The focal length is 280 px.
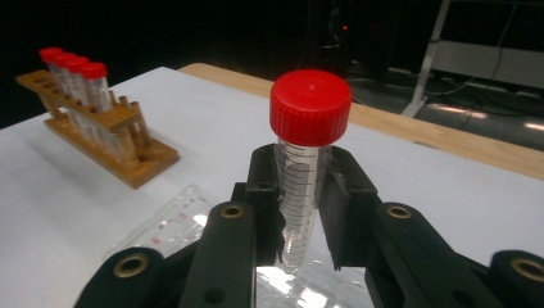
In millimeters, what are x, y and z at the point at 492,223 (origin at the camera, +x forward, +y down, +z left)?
(261, 67, -208)

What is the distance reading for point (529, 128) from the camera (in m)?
1.414

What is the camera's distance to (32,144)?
401 millimetres

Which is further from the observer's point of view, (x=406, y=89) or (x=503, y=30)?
(x=406, y=89)

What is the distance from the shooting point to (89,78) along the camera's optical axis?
0.886 ft

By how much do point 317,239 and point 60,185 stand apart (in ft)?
1.002

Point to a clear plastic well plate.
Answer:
[168, 225]

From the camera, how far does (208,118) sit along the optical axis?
17.19 inches

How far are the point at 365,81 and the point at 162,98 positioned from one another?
174.6cm

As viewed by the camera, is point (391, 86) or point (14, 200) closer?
point (14, 200)

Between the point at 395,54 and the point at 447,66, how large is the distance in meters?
0.621

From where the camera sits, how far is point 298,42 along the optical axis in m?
1.519

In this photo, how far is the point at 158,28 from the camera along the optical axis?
1304 mm

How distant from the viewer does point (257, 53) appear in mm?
1654

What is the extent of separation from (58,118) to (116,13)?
912 mm

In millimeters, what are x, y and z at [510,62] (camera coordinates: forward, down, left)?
(1284, -424, -1106)

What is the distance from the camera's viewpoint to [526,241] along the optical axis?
0.245m

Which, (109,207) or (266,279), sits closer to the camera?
(266,279)
